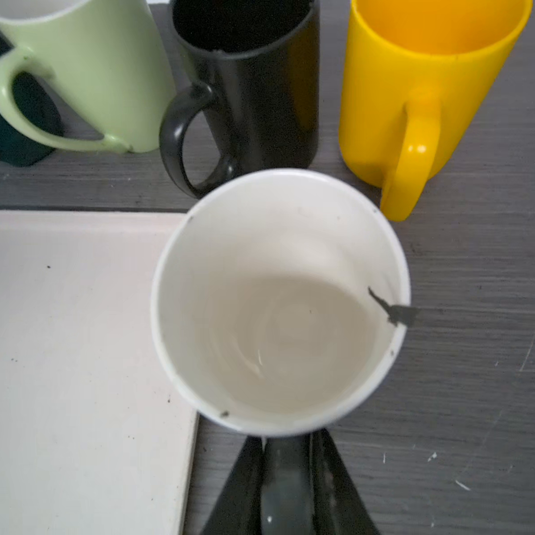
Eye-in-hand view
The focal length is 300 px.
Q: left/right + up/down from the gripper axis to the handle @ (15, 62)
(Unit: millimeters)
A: In the gripper frame, pointing the fingers straight at the handle @ (15, 62) calls for a shift of 143 millimeters left and 109 millimeters up.
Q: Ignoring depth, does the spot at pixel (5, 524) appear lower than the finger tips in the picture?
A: Yep.
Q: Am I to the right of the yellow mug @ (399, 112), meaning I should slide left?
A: nope
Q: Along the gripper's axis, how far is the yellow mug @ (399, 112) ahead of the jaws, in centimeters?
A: That'd be 10.7 centimeters.
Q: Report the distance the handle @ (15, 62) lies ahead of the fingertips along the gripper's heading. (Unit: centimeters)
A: Around 13.0 centimeters forward.
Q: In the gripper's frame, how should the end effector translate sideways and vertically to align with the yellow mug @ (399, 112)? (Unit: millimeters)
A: The gripper should go 58 millimeters right and 86 millimeters up.
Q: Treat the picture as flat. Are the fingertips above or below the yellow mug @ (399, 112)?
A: In the picture, the fingertips are below the yellow mug @ (399, 112).
